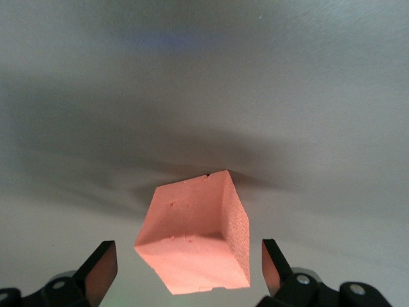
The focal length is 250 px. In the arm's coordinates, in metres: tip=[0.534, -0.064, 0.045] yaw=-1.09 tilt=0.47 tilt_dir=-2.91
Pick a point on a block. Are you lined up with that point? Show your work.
Block: at (195, 240)
Going straight down, the gripper lands at: (189, 244)
Error right in the image ≈ 0.006 m
Error up in the image ≈ 0.018 m
Image right, in the arm's axes = (cos(yaw), sin(yaw)) = (cos(-1.09), sin(-1.09)) = (0.462, -0.887)
Image up, in the arm's axes = (-sin(yaw), cos(yaw)) = (0.887, 0.462)
Move = error right × image right + error up × image up = 0.006 × (0.462, -0.887) + 0.018 × (0.887, 0.462) = (0.019, 0.003) m
Target = tip + move = (0.534, -0.064) + (0.019, 0.003) = (0.553, -0.061) m
Length of the move = √(0.019² + 0.003²) = 0.019 m
Lined up (within 0.02 m)? 0.019 < 0.02, so yes
